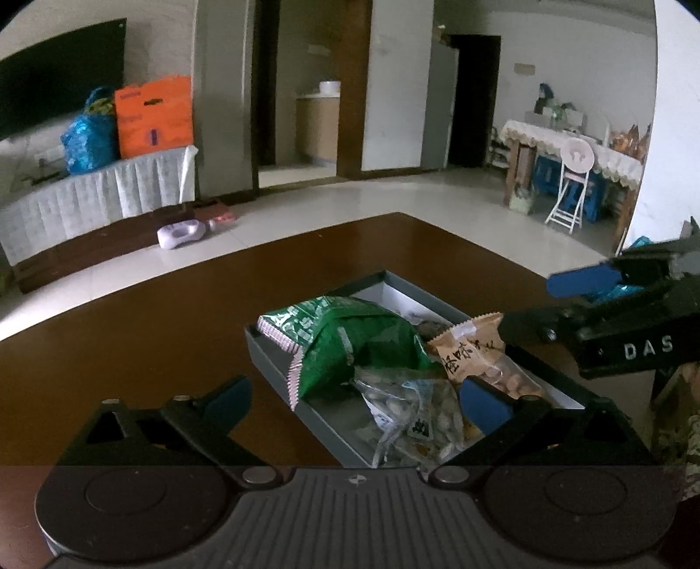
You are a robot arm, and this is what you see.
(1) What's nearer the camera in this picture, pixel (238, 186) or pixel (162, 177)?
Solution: pixel (162, 177)
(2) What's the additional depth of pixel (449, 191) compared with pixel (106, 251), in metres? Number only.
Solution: 1.46
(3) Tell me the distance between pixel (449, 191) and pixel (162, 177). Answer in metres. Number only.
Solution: 2.39
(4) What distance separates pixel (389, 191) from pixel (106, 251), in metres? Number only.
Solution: 2.12
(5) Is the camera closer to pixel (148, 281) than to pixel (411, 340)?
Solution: no
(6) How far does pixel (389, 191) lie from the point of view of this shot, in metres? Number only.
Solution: 2.59
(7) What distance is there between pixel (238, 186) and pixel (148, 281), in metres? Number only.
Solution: 1.96
